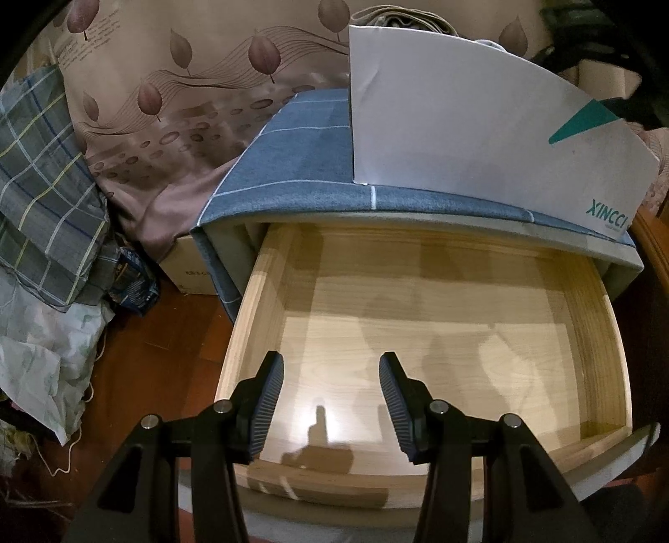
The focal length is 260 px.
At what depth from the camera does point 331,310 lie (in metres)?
0.28

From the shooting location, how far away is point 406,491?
119 millimetres

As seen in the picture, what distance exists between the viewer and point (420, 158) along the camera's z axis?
15.1 centimetres

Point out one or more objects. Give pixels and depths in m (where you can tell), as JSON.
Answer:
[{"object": "leaf-patterned beige cloth", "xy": [167, 105], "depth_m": 0.360}, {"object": "pale wooden drawer", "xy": [268, 293], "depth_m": 0.230}, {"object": "blue-covered cabinet", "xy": [301, 167], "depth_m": 0.194}, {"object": "white box", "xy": [481, 125], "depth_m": 0.117}, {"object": "plaid cloth", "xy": [46, 188]}, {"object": "dark wooden floor", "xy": [167, 343], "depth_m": 0.617}]

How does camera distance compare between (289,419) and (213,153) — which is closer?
(289,419)

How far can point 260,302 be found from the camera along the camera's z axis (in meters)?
0.21

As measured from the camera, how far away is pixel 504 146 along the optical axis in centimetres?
12.2

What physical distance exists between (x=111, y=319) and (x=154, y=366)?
0.26 meters

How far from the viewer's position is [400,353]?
0.25m

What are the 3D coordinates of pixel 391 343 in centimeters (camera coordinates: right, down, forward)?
(6.2, 5.7, 25.3)

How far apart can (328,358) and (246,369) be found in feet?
0.29

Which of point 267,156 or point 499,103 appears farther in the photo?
point 267,156

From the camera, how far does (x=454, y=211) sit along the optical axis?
0.512 feet

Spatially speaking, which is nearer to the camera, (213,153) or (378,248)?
(378,248)

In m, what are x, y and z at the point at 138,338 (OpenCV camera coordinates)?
(-0.597, 0.161, 0.627)

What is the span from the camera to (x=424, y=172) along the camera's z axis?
15.8 cm

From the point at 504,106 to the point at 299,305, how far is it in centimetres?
26.6

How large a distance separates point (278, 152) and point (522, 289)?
0.34 meters
